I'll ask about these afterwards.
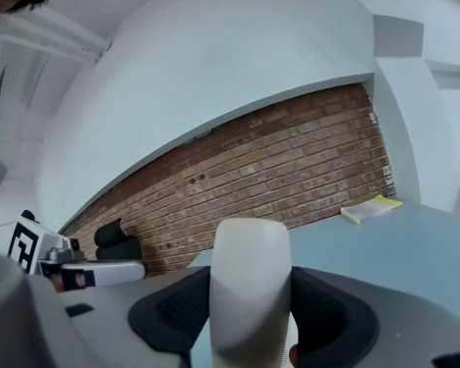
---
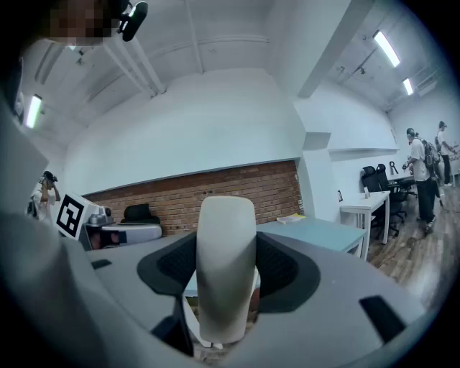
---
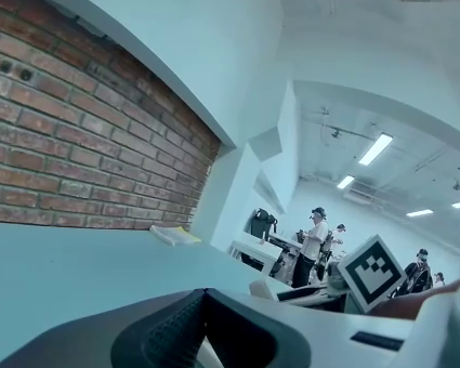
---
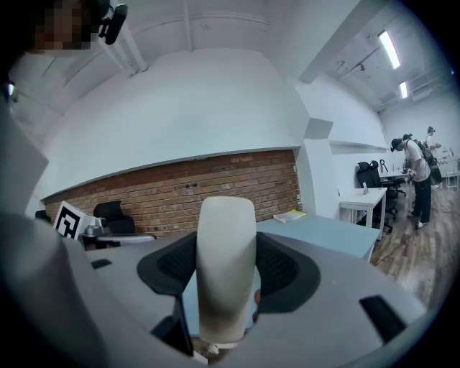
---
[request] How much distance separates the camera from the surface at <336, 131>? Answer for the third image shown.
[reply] About 117.4 inches
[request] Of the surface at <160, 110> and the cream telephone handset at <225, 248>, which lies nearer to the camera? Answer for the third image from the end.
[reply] The cream telephone handset at <225, 248>
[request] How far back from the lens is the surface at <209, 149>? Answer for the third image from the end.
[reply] About 44.1 inches
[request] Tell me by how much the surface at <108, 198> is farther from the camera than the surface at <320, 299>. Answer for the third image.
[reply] About 14.8 inches
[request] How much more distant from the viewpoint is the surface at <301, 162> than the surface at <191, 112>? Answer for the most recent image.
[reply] About 6.2 inches
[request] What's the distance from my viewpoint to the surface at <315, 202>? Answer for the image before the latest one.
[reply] About 209.2 inches
